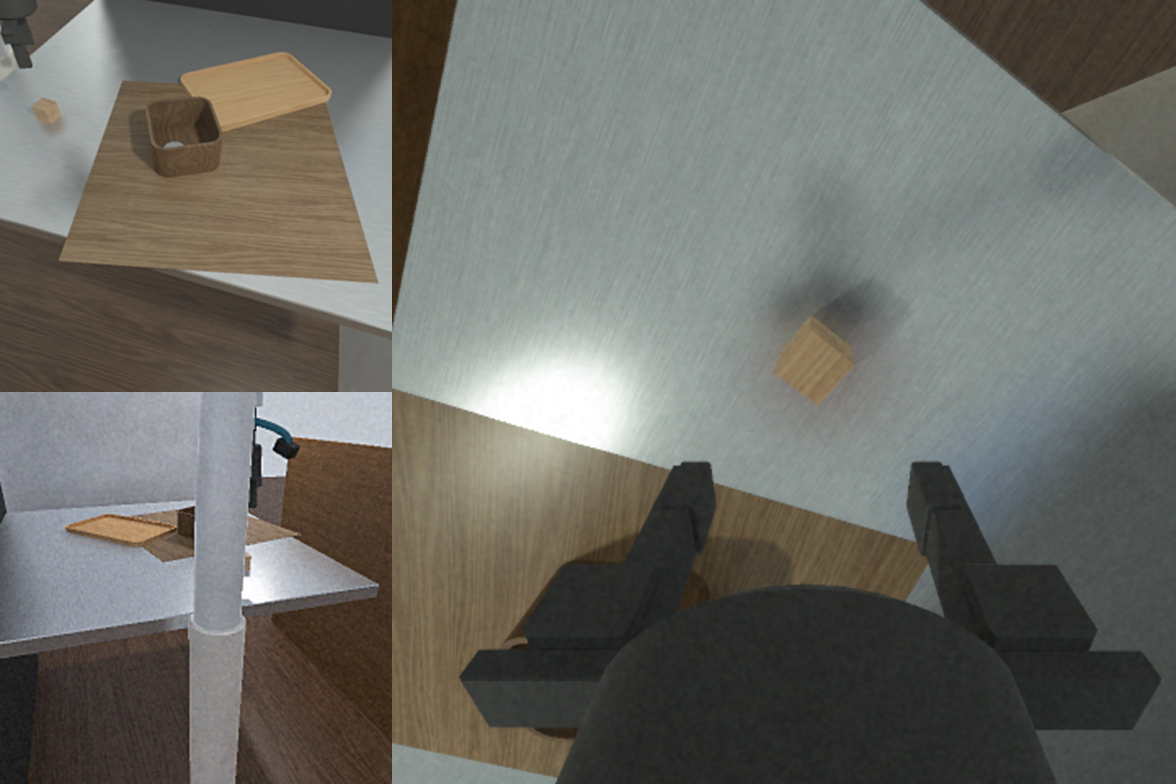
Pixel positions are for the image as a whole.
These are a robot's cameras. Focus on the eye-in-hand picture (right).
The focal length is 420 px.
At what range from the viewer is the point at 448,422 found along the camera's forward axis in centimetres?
29.9

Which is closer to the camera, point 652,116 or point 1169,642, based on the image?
point 652,116

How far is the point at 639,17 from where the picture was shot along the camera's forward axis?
198 mm

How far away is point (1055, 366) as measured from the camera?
0.24 meters

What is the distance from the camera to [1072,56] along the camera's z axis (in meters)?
0.66

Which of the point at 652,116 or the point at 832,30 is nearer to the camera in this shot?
the point at 832,30

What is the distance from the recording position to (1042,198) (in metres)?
0.21

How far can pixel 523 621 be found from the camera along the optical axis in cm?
29.5

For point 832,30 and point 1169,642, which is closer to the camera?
point 832,30

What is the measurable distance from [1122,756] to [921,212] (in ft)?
1.80

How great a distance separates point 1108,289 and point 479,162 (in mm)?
345

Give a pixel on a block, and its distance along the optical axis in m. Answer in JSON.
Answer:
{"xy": [814, 360], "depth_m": 0.223}

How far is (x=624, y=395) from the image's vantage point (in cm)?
27.8

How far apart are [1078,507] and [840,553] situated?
17.2 centimetres

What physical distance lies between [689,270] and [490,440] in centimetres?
18.8

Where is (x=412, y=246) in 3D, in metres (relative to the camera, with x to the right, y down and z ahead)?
(-0.207, -0.082, 0.252)

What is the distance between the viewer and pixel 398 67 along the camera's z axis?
495 millimetres

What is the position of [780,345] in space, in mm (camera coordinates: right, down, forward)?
(0, -28, 254)
